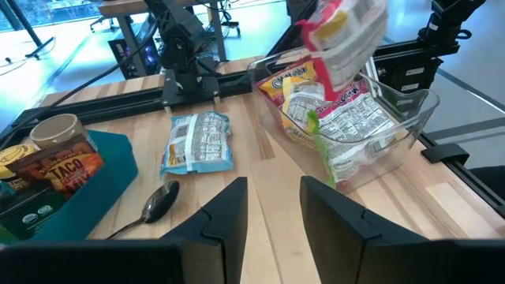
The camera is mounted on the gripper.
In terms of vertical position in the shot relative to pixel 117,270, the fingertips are further up.
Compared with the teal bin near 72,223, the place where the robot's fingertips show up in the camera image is higher.
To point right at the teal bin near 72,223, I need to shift 236 mm to the left and 144 mm down.
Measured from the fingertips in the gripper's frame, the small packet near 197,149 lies 98 mm to the left, 87 mm down and 271 mm forward.
